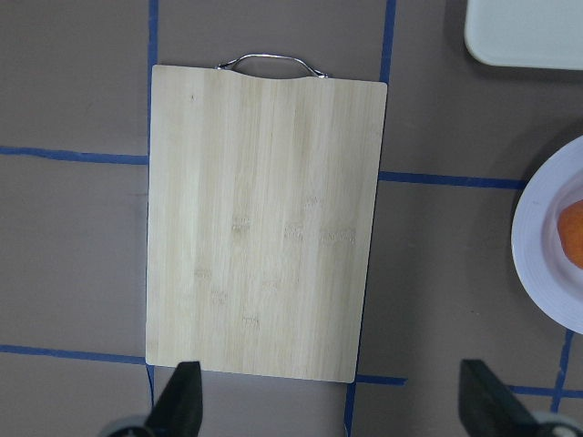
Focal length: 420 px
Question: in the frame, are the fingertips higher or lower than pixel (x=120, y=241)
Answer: lower

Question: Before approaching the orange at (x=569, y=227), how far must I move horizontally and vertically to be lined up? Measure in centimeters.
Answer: right: 26.4, then up: 2.0

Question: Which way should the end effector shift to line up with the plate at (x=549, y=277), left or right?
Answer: right

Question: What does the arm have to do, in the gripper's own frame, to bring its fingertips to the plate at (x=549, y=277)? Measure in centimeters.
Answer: right: 25.9, then down: 3.7, then forward: 29.1

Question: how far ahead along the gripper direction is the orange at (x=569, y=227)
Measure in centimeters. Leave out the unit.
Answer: 27.2

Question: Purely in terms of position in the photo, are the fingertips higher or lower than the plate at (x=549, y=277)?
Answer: lower

